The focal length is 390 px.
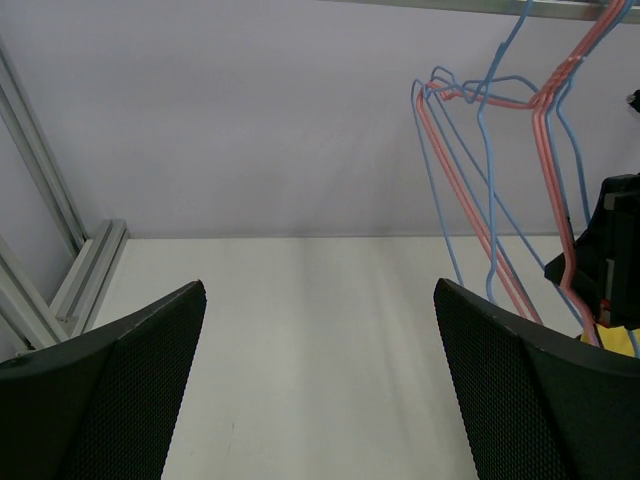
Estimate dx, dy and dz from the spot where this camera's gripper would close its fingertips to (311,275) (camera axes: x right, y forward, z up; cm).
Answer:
(-2.0, 57.4, -4.2)

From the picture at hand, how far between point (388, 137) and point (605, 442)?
65.9 centimetres

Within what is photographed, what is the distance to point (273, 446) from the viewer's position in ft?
1.619

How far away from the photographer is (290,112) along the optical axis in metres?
0.633

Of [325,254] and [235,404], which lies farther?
[325,254]

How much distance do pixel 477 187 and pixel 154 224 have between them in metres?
0.641

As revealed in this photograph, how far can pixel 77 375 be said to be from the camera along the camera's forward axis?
72 millimetres

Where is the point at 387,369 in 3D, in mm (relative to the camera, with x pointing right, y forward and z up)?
(96, 586, -190)

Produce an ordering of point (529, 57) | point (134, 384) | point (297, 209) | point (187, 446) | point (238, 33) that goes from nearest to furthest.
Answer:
1. point (134, 384)
2. point (187, 446)
3. point (238, 33)
4. point (529, 57)
5. point (297, 209)

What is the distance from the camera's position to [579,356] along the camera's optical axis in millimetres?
76

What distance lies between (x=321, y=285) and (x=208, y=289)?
0.199 m

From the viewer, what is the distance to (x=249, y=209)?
75.6 centimetres

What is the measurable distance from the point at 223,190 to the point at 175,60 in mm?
233

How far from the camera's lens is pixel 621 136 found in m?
0.734

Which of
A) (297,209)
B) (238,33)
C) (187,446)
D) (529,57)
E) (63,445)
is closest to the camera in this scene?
(63,445)

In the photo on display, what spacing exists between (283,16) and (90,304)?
20.53 inches

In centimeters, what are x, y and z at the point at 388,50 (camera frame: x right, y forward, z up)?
(9.8, 58.3, 28.9)

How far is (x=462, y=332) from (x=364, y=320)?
0.541m

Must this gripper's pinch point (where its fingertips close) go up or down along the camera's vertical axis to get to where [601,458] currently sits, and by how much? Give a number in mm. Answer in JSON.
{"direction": "down", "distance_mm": 18}

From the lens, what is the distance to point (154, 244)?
29.88 inches

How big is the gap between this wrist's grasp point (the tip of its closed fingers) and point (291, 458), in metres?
0.419

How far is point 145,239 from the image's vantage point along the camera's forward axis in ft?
2.542

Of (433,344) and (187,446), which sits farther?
(433,344)

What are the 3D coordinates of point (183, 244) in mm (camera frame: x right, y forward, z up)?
(-274, 764, -3)

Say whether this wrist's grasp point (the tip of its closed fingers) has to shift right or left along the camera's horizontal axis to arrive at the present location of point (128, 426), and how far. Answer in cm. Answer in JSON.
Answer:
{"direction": "left", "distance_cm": 4.4}

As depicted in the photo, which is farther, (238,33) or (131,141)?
(131,141)

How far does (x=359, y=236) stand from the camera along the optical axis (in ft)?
2.692
